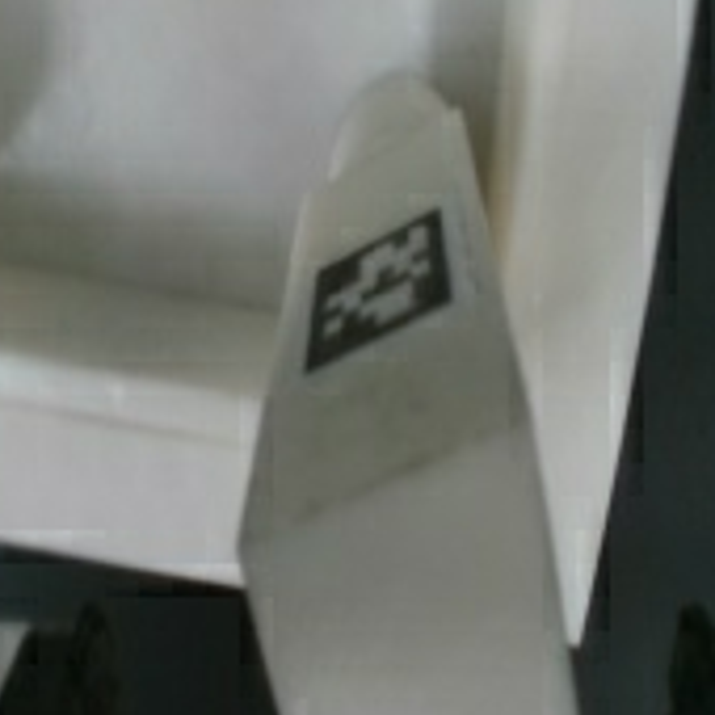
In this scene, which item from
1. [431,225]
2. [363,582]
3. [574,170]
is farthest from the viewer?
[574,170]

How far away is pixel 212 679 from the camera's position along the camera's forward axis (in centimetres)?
19.2

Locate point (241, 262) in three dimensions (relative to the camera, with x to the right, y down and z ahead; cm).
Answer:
(-2.8, -1.3, 15.9)

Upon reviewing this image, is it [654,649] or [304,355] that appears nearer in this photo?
[304,355]

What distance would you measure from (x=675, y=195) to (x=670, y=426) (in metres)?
0.035

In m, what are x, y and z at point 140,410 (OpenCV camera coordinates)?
(-0.046, 0.006, 0.140)

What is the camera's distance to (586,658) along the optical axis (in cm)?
18.8

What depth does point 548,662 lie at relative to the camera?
69 millimetres

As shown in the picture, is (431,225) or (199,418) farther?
(199,418)

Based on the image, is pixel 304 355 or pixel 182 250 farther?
pixel 182 250

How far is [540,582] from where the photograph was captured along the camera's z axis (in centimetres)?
6.7

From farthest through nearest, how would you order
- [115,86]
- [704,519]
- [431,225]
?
[704,519]
[115,86]
[431,225]

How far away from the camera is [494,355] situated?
0.071m

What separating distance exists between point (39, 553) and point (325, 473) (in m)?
0.143

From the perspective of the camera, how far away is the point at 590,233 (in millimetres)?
127

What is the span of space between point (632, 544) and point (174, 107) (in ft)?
0.434

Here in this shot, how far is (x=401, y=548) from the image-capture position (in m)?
0.066

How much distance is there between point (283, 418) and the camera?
79 mm

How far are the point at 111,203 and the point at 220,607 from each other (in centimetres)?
7.0

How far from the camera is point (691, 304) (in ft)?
0.530

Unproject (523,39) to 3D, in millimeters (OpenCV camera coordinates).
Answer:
(31, -33, 124)

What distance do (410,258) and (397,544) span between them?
3.2 centimetres

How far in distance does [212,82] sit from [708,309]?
0.399ft
